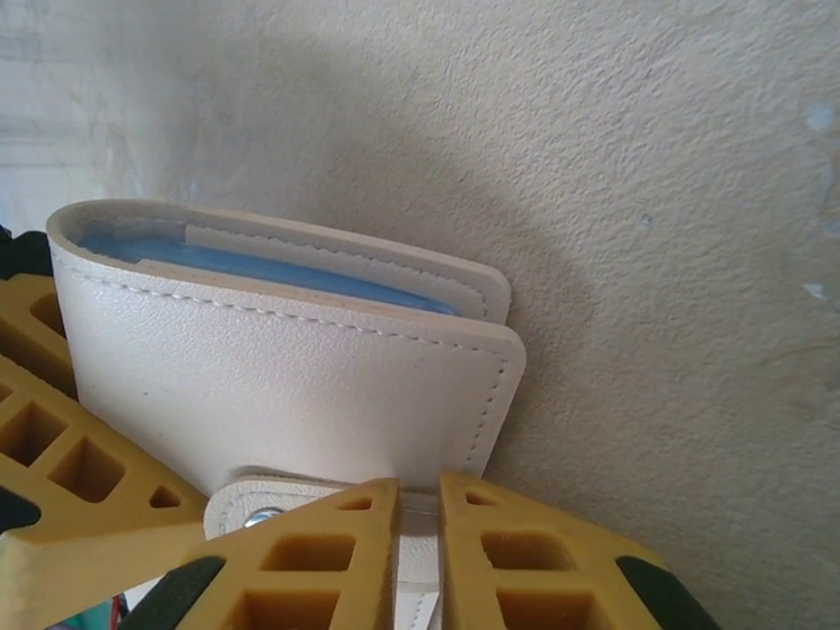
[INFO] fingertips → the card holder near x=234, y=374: 4.0cm.
